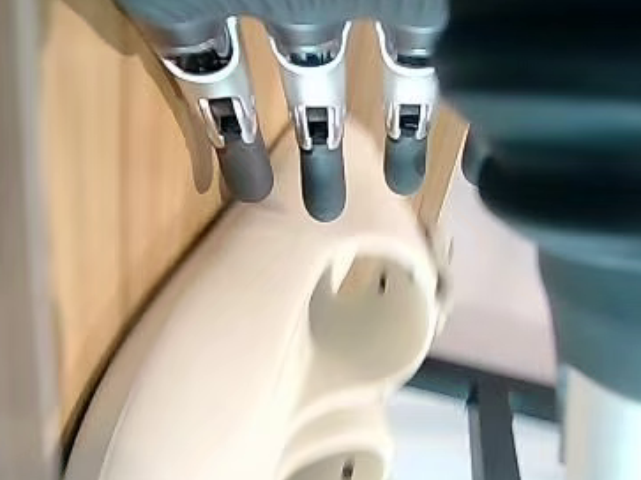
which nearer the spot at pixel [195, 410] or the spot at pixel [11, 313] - the spot at pixel [11, 313]
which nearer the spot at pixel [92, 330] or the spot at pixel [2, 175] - the spot at pixel [2, 175]
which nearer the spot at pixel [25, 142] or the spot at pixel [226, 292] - the spot at pixel [25, 142]
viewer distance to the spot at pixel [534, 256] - 32.5 centimeters
